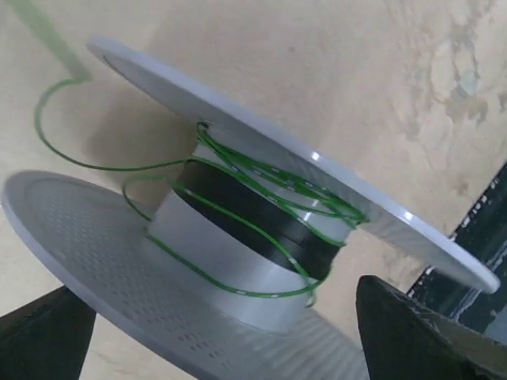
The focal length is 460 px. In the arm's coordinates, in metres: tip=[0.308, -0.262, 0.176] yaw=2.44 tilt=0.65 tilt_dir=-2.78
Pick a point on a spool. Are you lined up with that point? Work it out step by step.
Spool: pixel (218, 246)
Spot straight below the gripper: (206, 259)
Error right in the picture ≈ 0.005 m
Error up in the picture ≈ 0.005 m
Picture right, in the arm's axes = (cos(yaw), sin(yaw)) = (cos(2.44), sin(2.44)) = (-0.764, 0.645)
Picture up, in the arm's axes = (-sin(yaw), cos(yaw)) = (-0.645, -0.764)
Move = error right × picture right + error up × picture up = 0.005 × (-0.764, 0.645) + 0.005 × (-0.645, -0.764) = (-0.007, -0.001) m
New position = tip + move = (0.308, -0.262) + (-0.007, -0.001) = (0.301, -0.263) m
Distance to move = √((-0.007)² + (-0.001)²) = 0.007 m
Lined up (within 0.02 m)? 0.007 < 0.02, so yes
